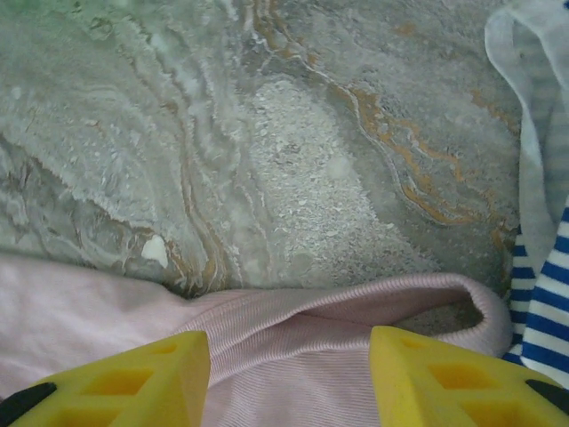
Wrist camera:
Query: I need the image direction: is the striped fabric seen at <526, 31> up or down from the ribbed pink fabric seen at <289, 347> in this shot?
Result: up
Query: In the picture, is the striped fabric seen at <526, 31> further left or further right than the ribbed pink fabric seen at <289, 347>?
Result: right
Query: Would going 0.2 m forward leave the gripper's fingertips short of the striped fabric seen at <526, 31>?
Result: no
